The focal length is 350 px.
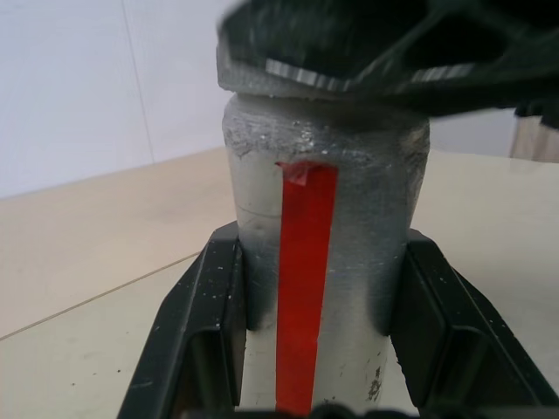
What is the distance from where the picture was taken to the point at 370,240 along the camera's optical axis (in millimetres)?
65

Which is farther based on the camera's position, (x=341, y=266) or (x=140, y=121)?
(x=140, y=121)

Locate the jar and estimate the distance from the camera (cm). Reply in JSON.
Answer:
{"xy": [319, 298], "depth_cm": 6.8}

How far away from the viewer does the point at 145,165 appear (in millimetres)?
642

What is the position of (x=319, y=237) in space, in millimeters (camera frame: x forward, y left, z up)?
(63, -7, -5)

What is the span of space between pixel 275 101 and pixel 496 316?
56mm

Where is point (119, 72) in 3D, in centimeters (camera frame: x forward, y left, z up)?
(57.3, 27.0, 23.2)

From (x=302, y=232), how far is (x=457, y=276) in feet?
0.112

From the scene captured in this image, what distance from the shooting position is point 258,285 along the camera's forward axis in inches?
3.02

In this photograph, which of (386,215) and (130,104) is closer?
(386,215)

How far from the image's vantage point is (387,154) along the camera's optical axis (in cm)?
6.0

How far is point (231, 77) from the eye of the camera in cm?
6.1

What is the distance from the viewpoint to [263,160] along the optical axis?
62mm

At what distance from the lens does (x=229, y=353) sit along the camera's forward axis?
0.062 metres

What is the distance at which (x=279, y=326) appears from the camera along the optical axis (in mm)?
71

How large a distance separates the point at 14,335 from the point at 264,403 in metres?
0.220
